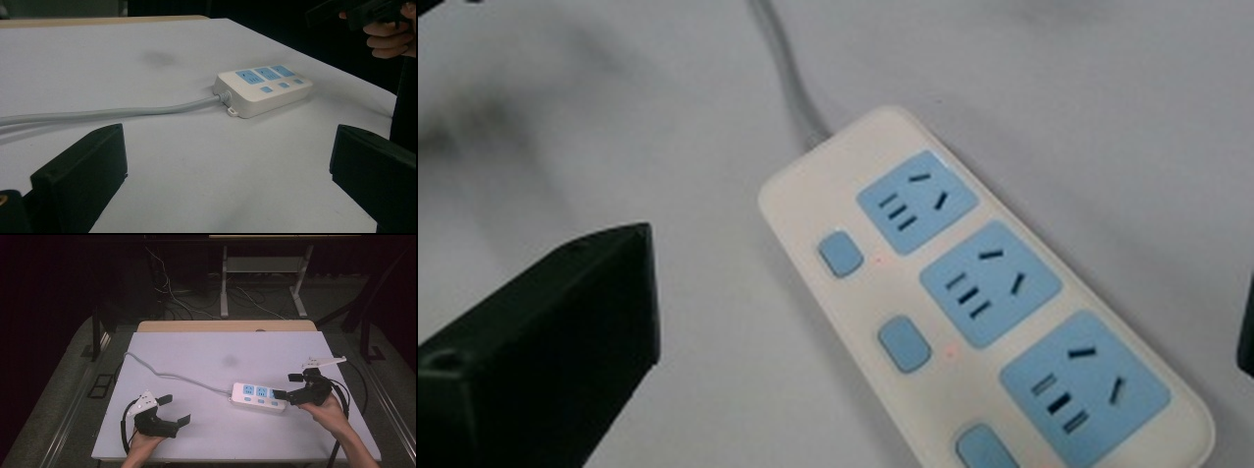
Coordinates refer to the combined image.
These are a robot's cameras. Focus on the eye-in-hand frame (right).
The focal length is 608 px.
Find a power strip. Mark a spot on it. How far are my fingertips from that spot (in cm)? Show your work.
Where the fingertips would meet: pixel (933, 232), depth ≈ 11.2 cm
Power strip: pixel (985, 313), depth ≈ 18.6 cm
Forward = object depth - fingertip depth = 18.6 - 11.2 = 7.4 cm
Right of the fingertips ≈ 2.2 cm
Down from the fingertips ≈ 2.9 cm
Distance = √(forward² + right² + down²) = √(7.4² + 2.2² + 2.9²) = 8.2 cm
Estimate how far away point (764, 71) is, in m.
0.33
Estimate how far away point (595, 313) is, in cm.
7.7
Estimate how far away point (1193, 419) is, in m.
0.16
